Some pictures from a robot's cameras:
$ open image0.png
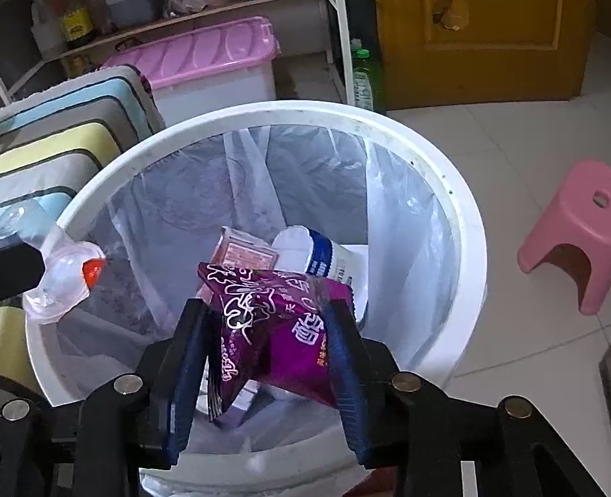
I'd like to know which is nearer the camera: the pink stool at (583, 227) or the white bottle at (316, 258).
the white bottle
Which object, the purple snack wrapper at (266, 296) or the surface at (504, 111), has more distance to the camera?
the surface at (504, 111)
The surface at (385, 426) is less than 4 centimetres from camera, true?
no
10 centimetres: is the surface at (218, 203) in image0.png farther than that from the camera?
yes
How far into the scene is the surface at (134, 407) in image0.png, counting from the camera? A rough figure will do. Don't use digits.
seven centimetres
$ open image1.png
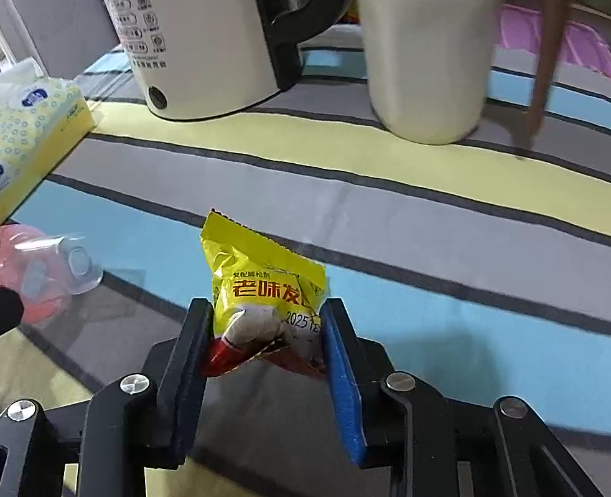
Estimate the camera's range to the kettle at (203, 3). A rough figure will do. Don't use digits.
twenty centimetres
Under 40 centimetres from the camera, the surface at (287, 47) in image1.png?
yes
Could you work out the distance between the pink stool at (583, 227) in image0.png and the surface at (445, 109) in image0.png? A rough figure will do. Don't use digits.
seventy centimetres
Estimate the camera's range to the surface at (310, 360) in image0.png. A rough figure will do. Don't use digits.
eleven centimetres
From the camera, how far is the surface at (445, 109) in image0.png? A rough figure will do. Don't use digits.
one hundred thirteen centimetres
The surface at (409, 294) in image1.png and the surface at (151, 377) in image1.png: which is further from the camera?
the surface at (409, 294) in image1.png
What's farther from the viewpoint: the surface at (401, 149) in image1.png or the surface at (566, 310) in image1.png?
the surface at (401, 149) in image1.png
